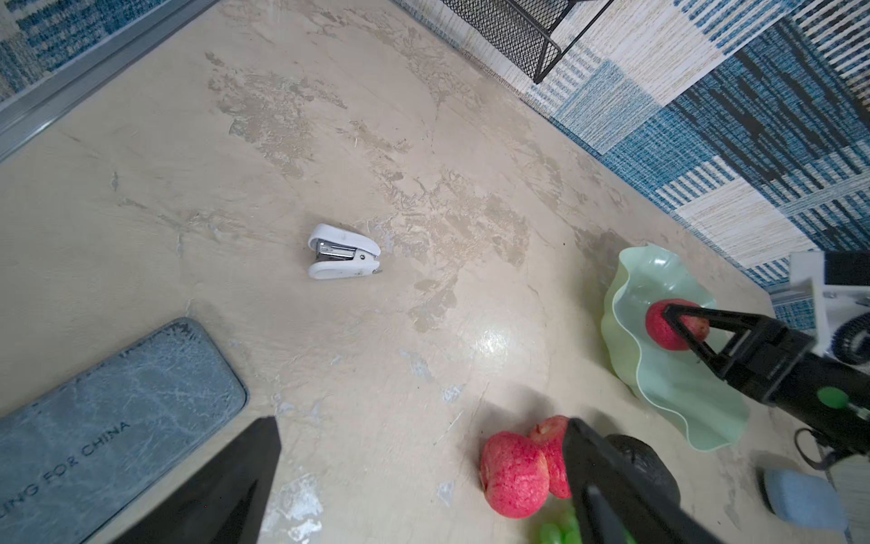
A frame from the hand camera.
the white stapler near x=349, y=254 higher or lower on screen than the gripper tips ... higher
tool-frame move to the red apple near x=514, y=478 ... right: 73 mm, down: 148 mm, forward: 73 mm
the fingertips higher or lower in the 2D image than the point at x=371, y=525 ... higher
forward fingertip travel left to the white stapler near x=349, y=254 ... 175 mm
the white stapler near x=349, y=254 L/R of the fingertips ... left
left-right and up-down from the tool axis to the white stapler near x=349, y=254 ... left: 56 mm, down: 23 mm
